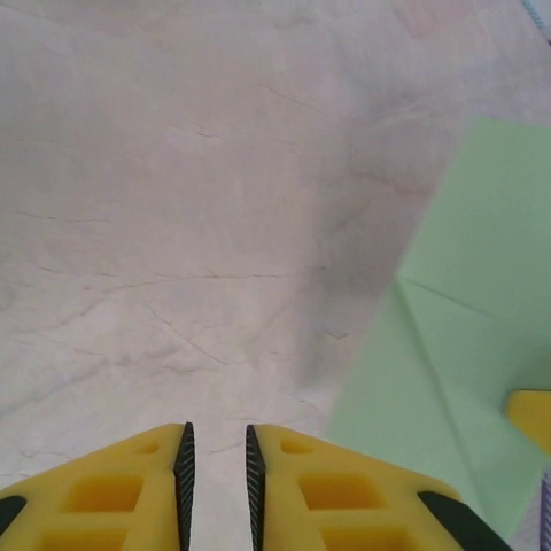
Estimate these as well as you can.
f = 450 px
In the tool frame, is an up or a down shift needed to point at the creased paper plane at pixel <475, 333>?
down
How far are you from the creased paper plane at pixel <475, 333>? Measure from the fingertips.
189 mm
